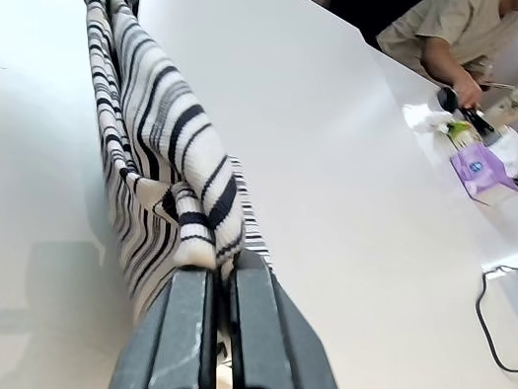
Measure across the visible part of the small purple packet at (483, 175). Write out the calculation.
Real size: about 14.9 cm
Opposite edges: (466, 147), (499, 202)
Size in pixels = sqrt((499 - 466)^2 + (202 - 147)^2) = 64 px
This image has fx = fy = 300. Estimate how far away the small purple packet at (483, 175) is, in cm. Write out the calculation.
Distance from the camera = focal length * real size / size in pixels = 300 * 14.9 / 64 = 69.8 cm
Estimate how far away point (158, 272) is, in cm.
11.9
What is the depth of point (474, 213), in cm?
60.6
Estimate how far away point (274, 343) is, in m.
0.060
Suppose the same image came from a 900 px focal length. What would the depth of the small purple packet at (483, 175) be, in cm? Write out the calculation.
Distance from the camera = focal length * real size / size in pixels = 900 * 14.9 / 64 = 209.5 cm
